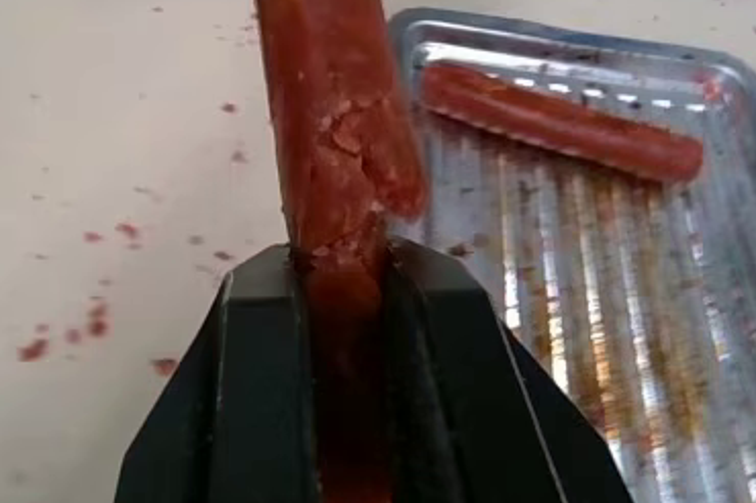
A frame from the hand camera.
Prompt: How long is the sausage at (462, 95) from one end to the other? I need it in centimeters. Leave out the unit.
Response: 9.3

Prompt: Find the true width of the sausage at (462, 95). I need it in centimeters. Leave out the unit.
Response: 1.6

